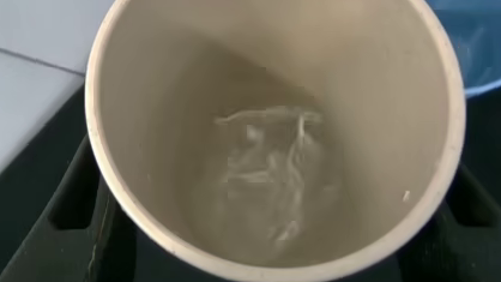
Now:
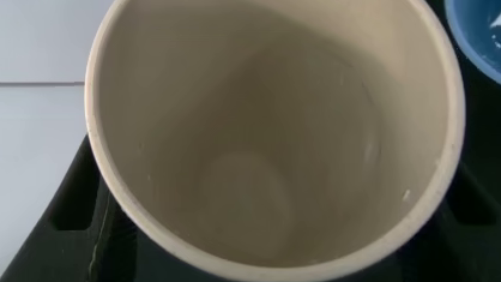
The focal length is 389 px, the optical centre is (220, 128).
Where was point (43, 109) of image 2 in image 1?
out of view
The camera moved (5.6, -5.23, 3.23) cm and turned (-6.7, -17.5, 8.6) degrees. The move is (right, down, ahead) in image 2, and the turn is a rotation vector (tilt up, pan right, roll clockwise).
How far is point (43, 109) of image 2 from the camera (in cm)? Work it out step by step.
Match in image 1: out of view, so can't triangulate
Depth by eye ≈ 37.1 cm
